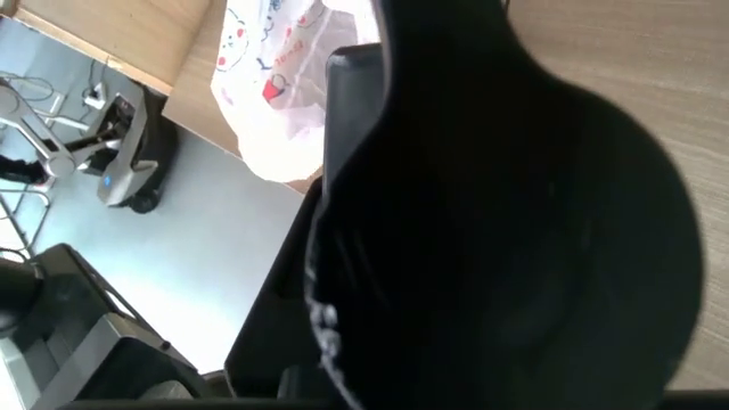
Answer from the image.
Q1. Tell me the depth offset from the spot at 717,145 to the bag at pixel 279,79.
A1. by 271 millimetres

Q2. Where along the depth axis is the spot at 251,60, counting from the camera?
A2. About 493 millimetres.

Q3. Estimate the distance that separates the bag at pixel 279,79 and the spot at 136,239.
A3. Straight line: 1736 millimetres.

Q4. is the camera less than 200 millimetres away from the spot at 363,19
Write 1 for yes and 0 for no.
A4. 0

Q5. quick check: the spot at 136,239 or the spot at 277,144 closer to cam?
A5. The spot at 277,144 sits closer.

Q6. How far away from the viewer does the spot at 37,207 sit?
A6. I'd estimate 2514 millimetres.

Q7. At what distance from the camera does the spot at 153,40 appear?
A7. Maybe 724 millimetres.

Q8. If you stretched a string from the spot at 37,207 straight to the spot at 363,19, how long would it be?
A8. It's about 3044 millimetres.

